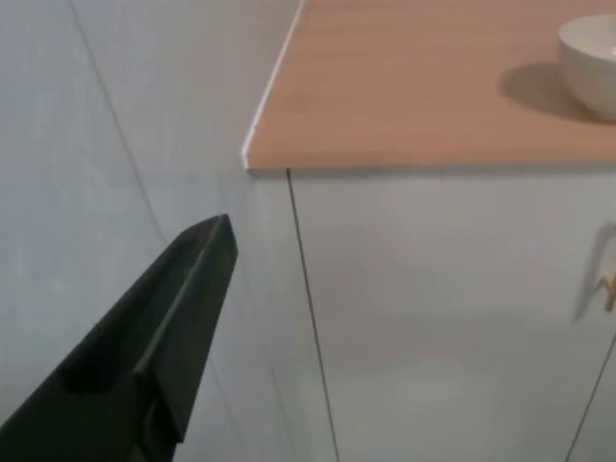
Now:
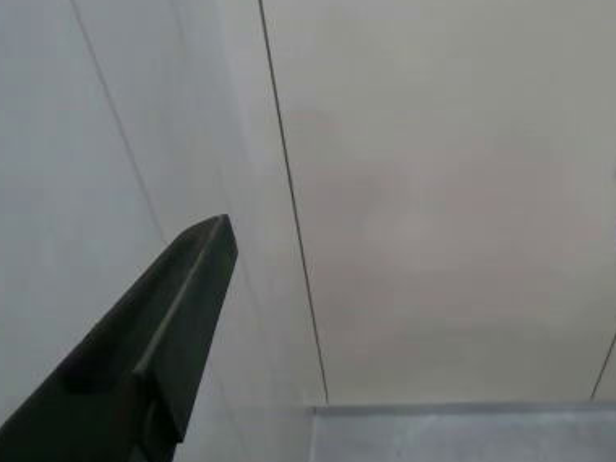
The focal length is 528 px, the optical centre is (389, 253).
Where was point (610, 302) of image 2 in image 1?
[576, 393]
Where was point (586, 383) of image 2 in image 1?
[558, 454]
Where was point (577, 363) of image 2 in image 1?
[550, 441]
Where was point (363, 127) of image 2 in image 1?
[370, 292]
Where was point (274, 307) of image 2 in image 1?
[298, 412]
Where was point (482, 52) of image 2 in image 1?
[462, 247]
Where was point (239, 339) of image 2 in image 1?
[275, 461]
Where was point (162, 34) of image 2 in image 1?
[232, 297]
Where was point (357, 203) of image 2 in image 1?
[365, 339]
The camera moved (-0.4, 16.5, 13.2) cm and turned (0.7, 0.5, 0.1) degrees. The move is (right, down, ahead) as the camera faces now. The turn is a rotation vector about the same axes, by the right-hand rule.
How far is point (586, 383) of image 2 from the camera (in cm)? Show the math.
In image 1: (558, 454)
Lens distortion: small
Without the rotation = (558, 454) rotated by (-0.7, -0.5, -0.1) degrees = (554, 461)
Parallax in y = 461 − 383 = 78 px
Pixels from centre = 461 − 253 = 208 px
Depth = (focal length × move down − pixels from centre × move ahead) ÷ parallax = (528 × 16.5 − 208 × 13.2) ÷ 78 = (8712 − 2745.6) ÷ 78 = 5966.4 ÷ 78 = 76.5 cm
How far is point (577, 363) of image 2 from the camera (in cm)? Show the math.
In image 1: (550, 441)
Lens distortion: small
Without the rotation = (550, 441) rotated by (-0.7, -0.5, -0.1) degrees = (546, 448)
Parallax in y = 448 − 363 = 85 px
Pixels from centre = 448 − 253 = 195 px
Depth = (focal length × move down − pixels from centre × move ahead) ÷ parallax = (528 × 16.5 − 195 × 13.2) ÷ 85 = (8712 − 2574) ÷ 85 = 6138 ÷ 85 = 72.2 cm
